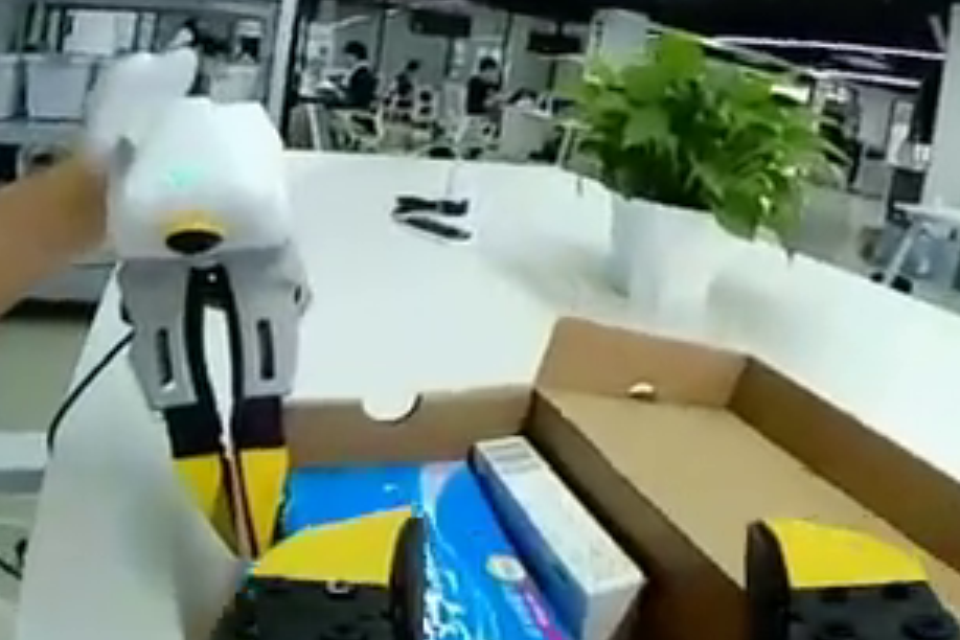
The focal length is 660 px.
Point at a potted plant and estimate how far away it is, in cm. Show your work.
Position in the image: (694, 139)
Edge pixels: (608, 184), (816, 135)
Size in pixels = √((816 − 608)² + (184 − 135)²) = 214 px
Actual size ≈ 25.5 cm
Depth = focal length × actual size ÷ size in pixels = 660 × 25.5 ÷ 214 = 78.6 cm
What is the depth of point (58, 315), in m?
1.945
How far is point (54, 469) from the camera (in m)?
0.283
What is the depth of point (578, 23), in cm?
540.2
